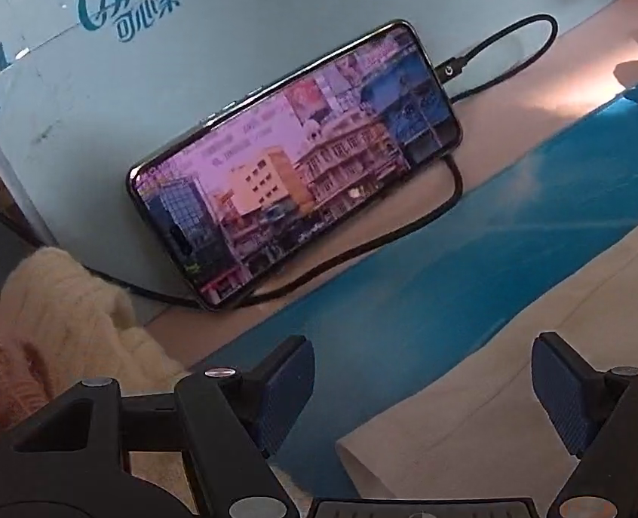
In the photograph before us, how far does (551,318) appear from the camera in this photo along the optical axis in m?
0.178

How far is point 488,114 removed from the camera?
1.015 feet

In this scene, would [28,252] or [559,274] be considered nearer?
[559,274]

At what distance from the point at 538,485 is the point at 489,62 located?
27.3 centimetres

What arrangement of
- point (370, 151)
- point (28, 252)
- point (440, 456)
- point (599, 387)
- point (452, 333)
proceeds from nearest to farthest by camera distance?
point (599, 387) < point (440, 456) < point (452, 333) < point (28, 252) < point (370, 151)

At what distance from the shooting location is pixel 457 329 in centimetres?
19.6

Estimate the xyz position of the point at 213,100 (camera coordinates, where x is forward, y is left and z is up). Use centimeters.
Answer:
(24.4, 4.9, 7.0)

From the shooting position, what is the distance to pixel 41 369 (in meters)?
0.146

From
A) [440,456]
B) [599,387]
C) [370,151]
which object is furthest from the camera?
[370,151]

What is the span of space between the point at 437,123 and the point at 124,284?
0.176m

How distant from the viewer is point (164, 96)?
0.232 metres

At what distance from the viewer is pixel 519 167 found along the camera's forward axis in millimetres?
256

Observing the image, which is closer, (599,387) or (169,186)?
(599,387)

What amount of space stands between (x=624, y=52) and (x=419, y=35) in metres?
0.150

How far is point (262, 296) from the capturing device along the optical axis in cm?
25.3

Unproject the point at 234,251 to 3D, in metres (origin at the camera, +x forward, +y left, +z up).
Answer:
(0.253, 0.038, 0.003)

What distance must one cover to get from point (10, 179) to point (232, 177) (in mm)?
101

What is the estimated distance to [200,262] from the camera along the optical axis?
0.248m

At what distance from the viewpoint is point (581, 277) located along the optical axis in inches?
7.31

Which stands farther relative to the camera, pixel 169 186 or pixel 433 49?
pixel 433 49

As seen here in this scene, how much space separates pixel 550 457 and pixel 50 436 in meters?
0.125

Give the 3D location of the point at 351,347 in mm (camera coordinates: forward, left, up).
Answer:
(209, -12, -33)

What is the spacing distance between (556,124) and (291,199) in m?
0.147
